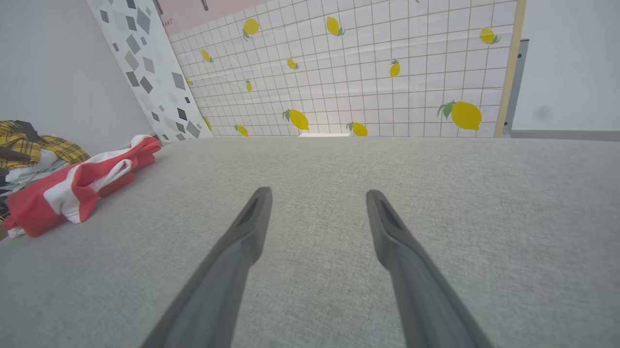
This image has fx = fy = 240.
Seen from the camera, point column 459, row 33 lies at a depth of 60.8 cm.
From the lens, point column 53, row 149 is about 108.9 cm away.
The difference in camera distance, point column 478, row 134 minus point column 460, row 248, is 55.5 cm.
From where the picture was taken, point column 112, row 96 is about 161.0 cm away.
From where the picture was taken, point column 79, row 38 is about 138.5 cm away.
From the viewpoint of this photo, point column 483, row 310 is 12.7 cm away.
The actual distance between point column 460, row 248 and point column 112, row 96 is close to 213.8 cm.
